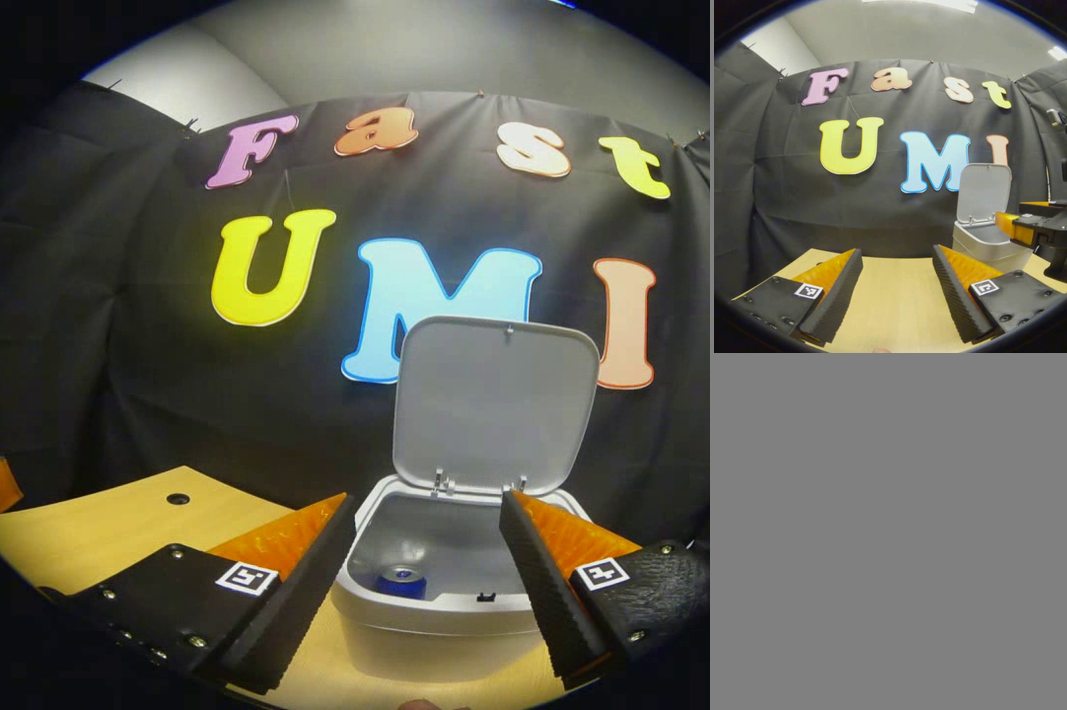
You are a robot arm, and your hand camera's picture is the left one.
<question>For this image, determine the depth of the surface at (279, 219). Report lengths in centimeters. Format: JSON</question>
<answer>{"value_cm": 65.6}</answer>
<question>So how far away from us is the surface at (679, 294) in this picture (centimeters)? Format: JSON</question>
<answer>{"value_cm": 38.6}</answer>
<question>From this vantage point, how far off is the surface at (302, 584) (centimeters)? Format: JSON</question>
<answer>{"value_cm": 7.2}</answer>
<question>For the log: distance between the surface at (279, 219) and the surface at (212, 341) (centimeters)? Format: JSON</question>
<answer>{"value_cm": 34.3}</answer>
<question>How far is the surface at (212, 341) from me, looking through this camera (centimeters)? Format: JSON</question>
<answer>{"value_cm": 67.8}</answer>
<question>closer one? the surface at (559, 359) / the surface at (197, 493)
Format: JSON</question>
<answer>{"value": "surface at (559, 359)"}</answer>
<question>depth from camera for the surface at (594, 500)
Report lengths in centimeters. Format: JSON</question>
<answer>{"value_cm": 43.1}</answer>
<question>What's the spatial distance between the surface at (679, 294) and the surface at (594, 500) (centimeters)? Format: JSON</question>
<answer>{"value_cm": 54.9}</answer>
